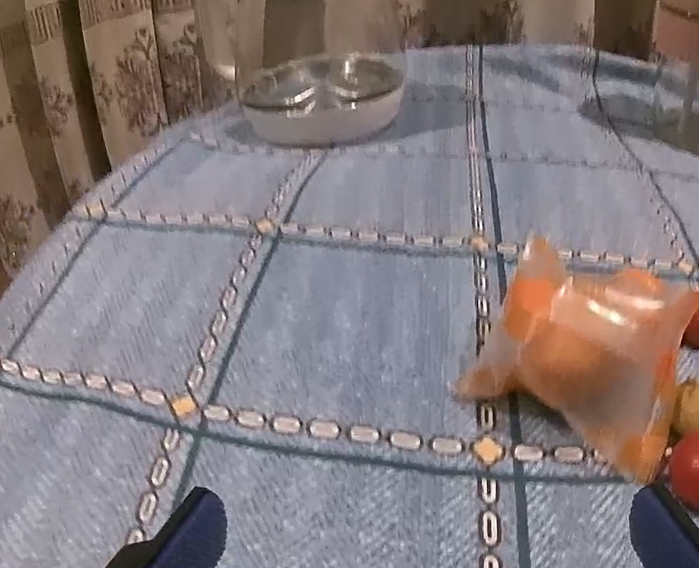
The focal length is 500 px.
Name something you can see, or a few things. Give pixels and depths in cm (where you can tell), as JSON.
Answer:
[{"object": "glass kettle", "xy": [314, 41]}, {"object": "blue checked tablecloth", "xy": [351, 330], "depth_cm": 23.0}]

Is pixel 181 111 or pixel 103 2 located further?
pixel 181 111

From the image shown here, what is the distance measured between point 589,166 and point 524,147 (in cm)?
5.5

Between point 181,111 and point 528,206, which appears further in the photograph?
point 181,111

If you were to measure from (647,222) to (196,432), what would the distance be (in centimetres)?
28.8

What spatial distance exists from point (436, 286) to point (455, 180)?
11.2 cm

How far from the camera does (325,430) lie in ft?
0.620

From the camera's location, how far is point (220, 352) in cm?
22.4

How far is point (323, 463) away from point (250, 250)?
0.142 metres

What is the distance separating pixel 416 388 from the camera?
0.660 ft

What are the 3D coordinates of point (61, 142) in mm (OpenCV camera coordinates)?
(-415, -210, 614)

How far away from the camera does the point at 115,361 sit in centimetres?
22.1

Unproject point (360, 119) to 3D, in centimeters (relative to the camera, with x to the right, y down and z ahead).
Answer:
(0.6, -13.8, 40.7)

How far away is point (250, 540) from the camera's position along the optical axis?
0.155 m

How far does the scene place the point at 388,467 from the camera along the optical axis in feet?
0.571

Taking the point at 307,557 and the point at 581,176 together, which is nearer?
the point at 307,557

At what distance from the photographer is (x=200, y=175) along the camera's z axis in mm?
356

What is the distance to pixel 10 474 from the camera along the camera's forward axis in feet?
0.560
